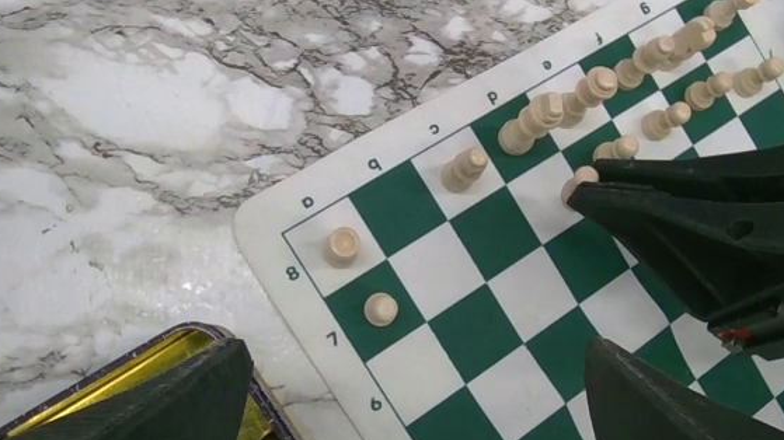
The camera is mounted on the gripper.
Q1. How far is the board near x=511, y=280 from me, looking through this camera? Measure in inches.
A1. About 12.4 inches.

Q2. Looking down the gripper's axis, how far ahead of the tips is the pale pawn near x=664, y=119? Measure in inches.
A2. About 7.6 inches.

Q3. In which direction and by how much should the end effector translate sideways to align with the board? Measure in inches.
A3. Right 1.7 inches.

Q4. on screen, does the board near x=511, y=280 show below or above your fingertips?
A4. Above.

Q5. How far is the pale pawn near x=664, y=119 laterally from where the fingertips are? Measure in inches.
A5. Right 5.0 inches.

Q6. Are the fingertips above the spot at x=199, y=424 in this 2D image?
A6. Yes.

